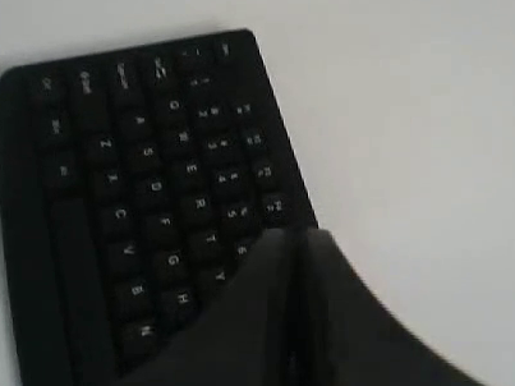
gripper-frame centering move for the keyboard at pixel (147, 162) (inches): left 2.7, down 2.0
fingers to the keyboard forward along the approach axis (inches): 7.4
